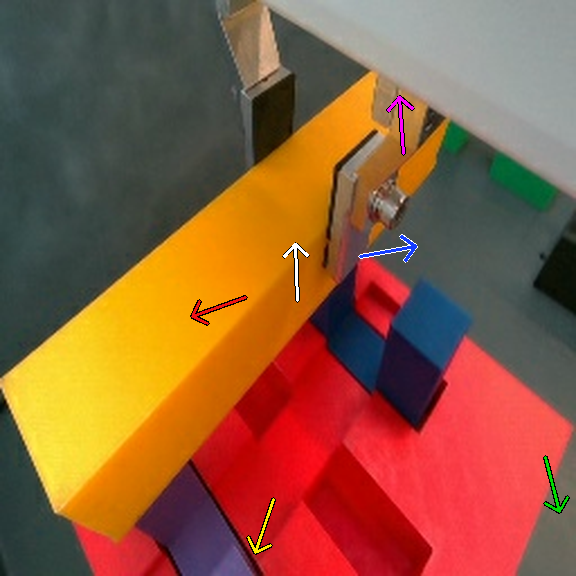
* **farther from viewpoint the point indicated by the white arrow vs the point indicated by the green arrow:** The point indicated by the green arrow
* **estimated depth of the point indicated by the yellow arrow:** 0.195 meters
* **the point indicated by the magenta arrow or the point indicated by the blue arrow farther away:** The point indicated by the blue arrow
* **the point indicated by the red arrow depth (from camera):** 0.107 meters
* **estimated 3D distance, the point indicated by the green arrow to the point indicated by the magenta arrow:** 0.251 meters
